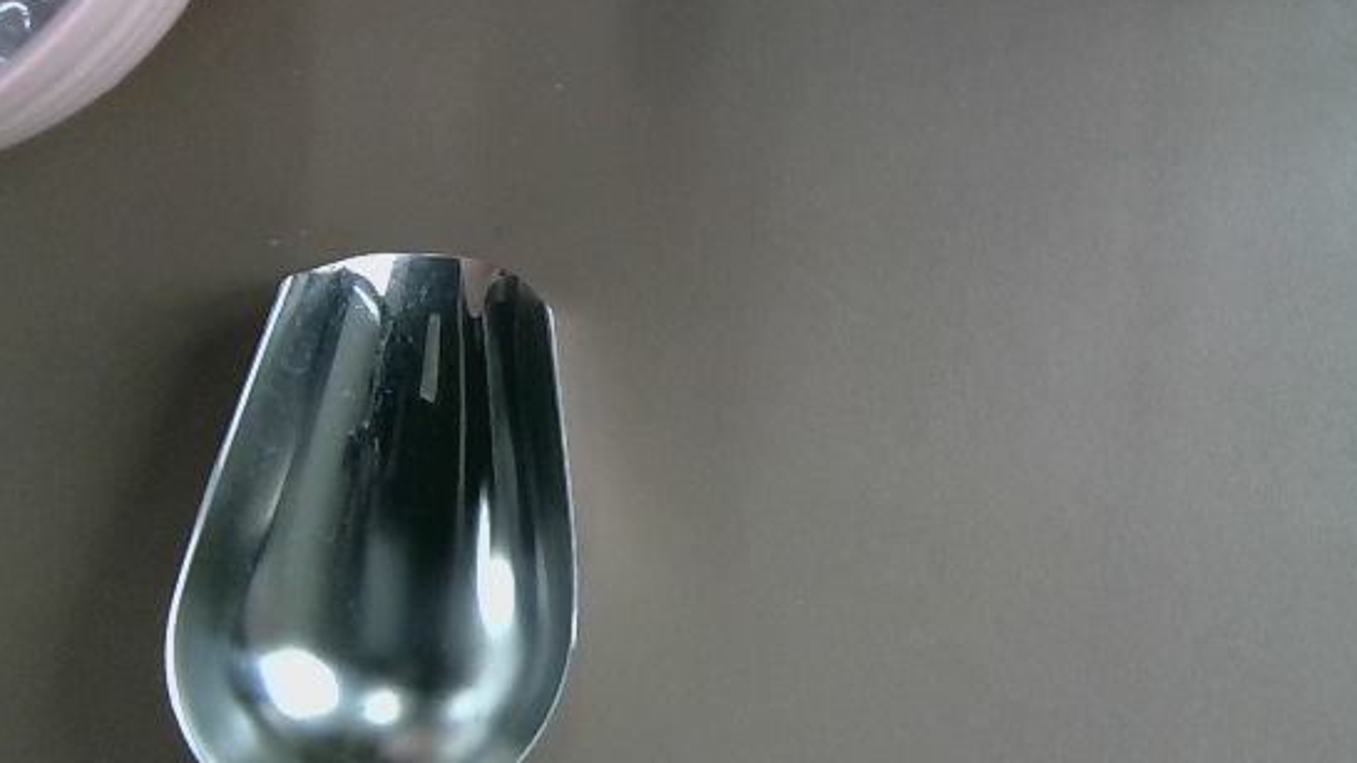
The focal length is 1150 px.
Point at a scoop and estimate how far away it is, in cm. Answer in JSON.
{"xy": [379, 587], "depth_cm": 29.6}
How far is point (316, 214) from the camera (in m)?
0.316
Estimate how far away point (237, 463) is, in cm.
28.9
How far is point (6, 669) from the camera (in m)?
0.311
